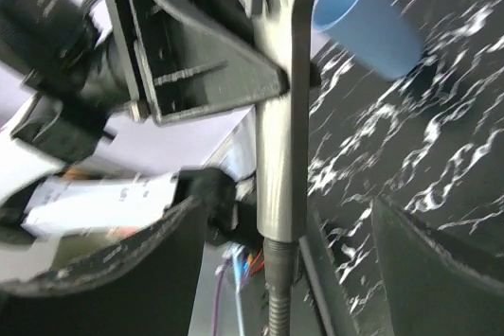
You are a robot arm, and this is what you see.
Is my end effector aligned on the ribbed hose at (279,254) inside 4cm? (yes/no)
no
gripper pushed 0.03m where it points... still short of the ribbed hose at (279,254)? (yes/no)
no
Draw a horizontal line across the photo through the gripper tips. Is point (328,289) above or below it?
below
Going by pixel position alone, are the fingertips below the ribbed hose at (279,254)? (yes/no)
no
